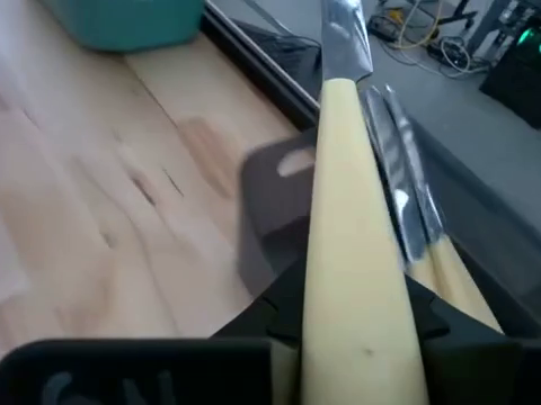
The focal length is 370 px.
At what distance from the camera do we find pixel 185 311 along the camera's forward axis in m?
0.217

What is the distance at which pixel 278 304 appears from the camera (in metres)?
0.071

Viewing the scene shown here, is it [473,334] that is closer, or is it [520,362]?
[520,362]

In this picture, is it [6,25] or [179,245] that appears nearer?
[179,245]

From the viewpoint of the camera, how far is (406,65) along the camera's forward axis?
7.449ft

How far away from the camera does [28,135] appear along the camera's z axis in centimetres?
27.8

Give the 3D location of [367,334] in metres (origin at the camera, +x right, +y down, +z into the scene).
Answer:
(0.018, 0.024, 0.065)

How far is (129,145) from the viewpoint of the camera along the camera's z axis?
28.8 cm

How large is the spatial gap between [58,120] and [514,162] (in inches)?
84.09

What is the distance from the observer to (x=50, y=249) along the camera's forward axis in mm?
227

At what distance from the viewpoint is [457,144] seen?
184.9 centimetres

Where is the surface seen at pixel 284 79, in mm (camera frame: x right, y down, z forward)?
(14, -118, 350)

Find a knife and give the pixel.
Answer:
(353,214)

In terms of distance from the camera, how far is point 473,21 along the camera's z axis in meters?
2.617

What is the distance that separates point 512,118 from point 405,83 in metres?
0.703

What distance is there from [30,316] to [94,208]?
74 millimetres

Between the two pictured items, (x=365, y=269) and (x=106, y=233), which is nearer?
(x=365, y=269)

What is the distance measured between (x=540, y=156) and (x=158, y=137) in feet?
7.515
